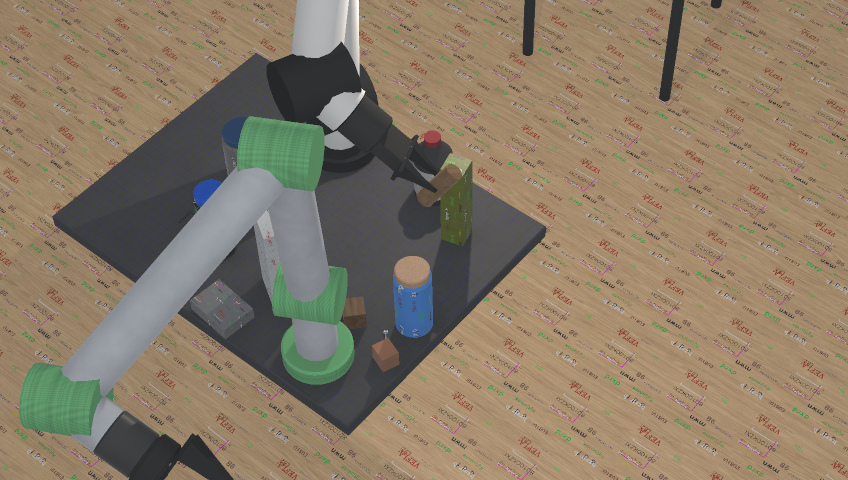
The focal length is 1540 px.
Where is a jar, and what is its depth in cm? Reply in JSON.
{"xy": [413, 296], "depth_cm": 248.1}
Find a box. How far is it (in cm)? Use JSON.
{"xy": [457, 203], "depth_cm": 261.2}
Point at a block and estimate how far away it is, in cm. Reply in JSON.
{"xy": [385, 354], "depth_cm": 251.7}
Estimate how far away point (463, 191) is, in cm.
258.6
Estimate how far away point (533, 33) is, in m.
3.96
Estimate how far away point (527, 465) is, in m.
3.25
